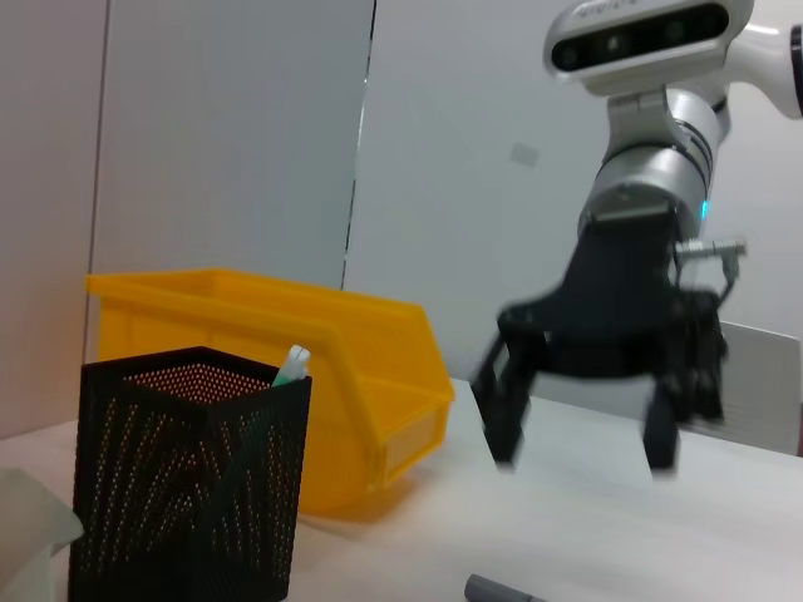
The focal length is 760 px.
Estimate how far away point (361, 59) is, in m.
0.893
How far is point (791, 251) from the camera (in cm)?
157.7
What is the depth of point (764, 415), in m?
1.656
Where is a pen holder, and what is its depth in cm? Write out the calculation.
Location: (191, 452)
Opposite edges: (75, 470), (299, 485)
Size in the image = sqrt((299 - 75)^2 + (485 - 470)^2) = 225 px
True size ≈ 9.8 cm
Depth = focal length * true size / size in the image = 760 * 9.8 / 225 = 33.1 cm
